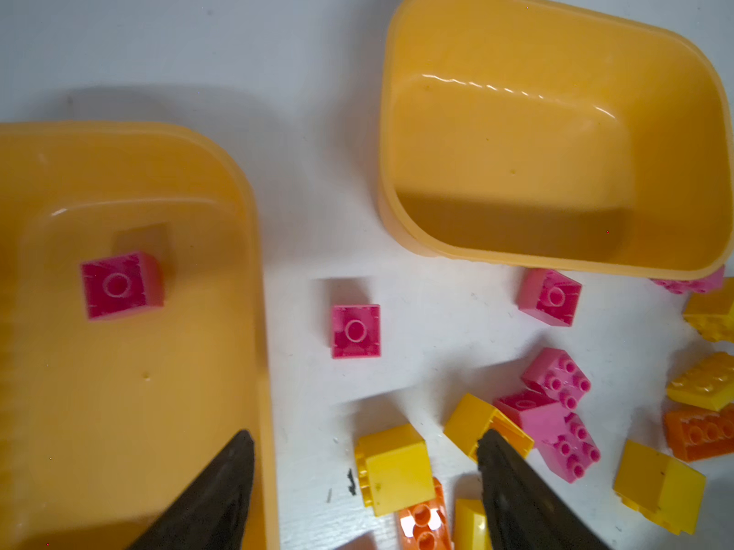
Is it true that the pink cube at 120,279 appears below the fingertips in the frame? no
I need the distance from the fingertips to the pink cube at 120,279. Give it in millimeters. 171
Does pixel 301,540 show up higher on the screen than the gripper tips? no
